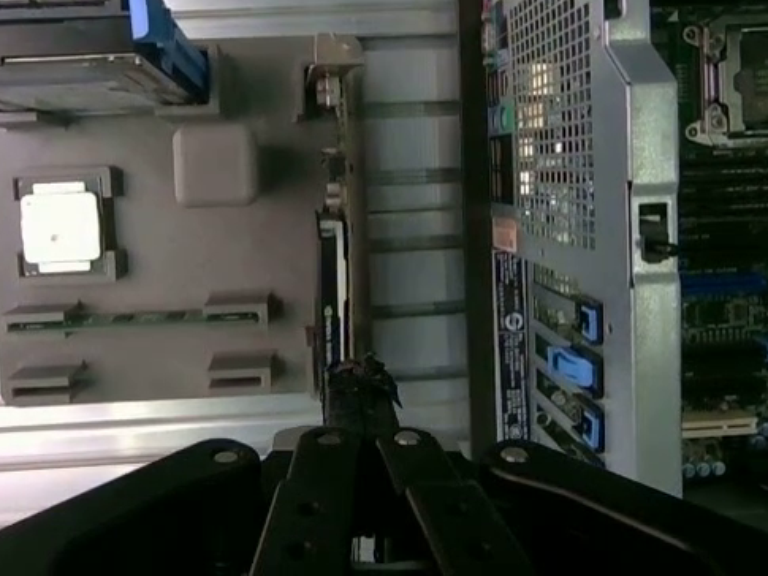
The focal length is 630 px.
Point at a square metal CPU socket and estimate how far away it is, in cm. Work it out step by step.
Location: (67, 208)
Edge pixels: (67, 172), (73, 282)
Span in pixels = √((73 − 67)² + (282 − 172)²) = 110 px
Physical span ≈ 6.2 cm
Distance = focal length × physical span ÷ span in pixels = 630 × 6.2 ÷ 110 = 35.5 cm
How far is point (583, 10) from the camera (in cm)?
23.1
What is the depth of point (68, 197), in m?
0.341
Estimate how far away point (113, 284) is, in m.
0.360
